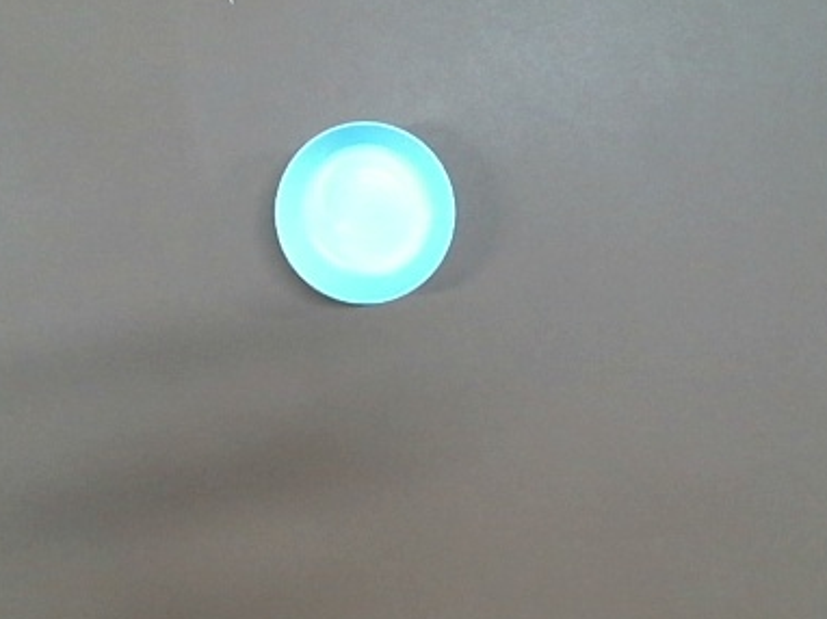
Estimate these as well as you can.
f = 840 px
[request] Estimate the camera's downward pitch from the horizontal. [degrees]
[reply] 81
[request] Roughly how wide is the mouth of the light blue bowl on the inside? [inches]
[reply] 4
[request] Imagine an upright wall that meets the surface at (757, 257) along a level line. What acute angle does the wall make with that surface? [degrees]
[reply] 90
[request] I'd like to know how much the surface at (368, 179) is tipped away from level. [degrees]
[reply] 8
